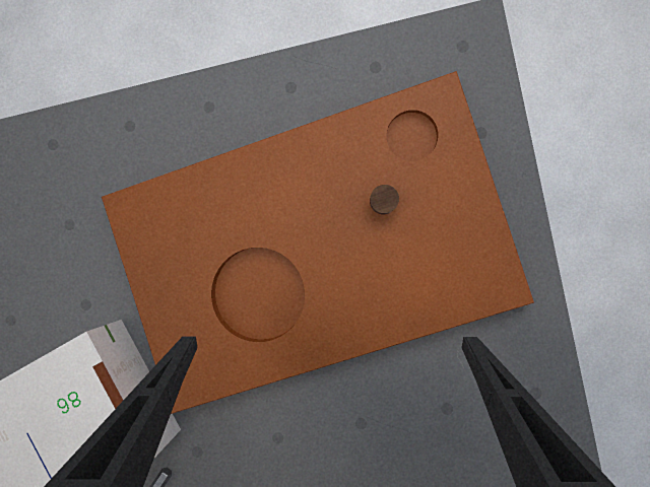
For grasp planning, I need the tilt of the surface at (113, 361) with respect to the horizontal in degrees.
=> 90 degrees
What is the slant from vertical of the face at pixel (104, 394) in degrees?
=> 90 degrees
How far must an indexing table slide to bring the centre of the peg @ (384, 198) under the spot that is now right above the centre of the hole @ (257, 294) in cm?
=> 7.2 centimeters
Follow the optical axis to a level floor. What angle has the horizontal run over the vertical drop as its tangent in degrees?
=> 5 degrees
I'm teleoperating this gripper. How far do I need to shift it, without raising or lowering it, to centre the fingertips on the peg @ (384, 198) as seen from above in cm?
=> 5.5 centimeters
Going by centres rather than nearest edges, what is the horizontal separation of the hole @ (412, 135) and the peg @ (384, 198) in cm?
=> 3.2 centimeters
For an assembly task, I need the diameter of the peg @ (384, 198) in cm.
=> 1.2 centimeters
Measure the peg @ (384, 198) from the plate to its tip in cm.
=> 1.0 centimeters
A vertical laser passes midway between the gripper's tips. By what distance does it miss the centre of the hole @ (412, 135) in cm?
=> 8.7 centimeters
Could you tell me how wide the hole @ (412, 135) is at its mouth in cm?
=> 2.3 centimeters
